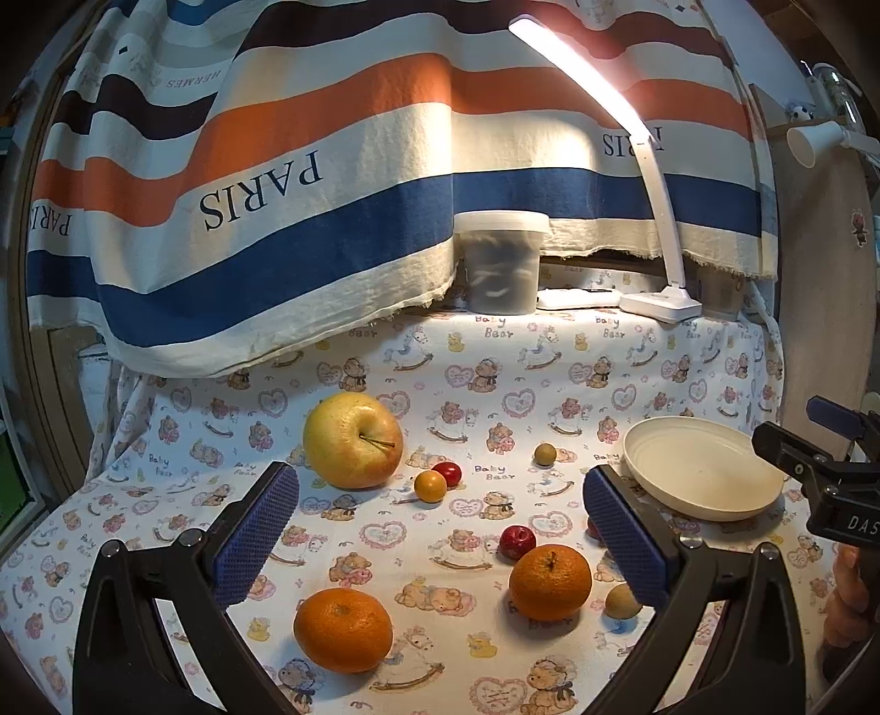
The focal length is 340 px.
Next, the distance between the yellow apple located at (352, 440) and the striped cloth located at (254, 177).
Approximately 26.1 centimetres.
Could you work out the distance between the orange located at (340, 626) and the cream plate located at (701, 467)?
Approximately 36.0 centimetres.
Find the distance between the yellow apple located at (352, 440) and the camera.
Approximately 26.6 centimetres.
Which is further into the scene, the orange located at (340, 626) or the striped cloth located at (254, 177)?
The striped cloth.
